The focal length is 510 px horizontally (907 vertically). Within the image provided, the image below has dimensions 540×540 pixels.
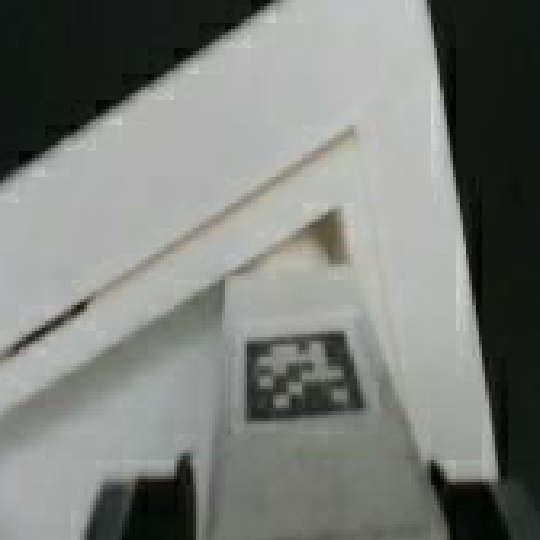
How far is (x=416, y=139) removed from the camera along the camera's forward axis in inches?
4.73

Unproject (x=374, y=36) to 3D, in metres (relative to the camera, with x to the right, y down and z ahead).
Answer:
(0.024, -0.030, 0.116)

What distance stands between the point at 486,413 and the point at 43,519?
0.435 feet

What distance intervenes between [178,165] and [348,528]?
0.237ft

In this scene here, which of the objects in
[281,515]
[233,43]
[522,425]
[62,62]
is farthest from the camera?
[522,425]

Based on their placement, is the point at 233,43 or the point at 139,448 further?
the point at 139,448

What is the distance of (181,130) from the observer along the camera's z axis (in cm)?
11.8

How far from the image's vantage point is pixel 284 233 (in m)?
0.123

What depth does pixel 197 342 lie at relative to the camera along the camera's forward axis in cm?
15.4

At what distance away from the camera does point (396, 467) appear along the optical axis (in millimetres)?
67

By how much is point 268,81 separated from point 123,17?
0.158 feet

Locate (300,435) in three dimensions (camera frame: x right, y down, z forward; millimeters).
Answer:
(5, 15, 81)

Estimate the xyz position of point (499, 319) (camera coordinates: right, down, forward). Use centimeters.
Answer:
(7.2, 0.9, 15.9)

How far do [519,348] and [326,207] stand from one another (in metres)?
0.079

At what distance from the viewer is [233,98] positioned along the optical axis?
0.385 feet

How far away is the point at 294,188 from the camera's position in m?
0.121

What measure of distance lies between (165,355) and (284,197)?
54 mm

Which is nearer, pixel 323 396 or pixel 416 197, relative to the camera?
pixel 323 396

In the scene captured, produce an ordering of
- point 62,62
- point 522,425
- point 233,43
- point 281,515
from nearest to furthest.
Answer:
point 281,515 → point 233,43 → point 62,62 → point 522,425

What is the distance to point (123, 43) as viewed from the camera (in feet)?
0.462

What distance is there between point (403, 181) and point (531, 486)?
90 mm

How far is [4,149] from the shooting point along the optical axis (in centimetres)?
14.4

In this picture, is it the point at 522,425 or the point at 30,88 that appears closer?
the point at 30,88
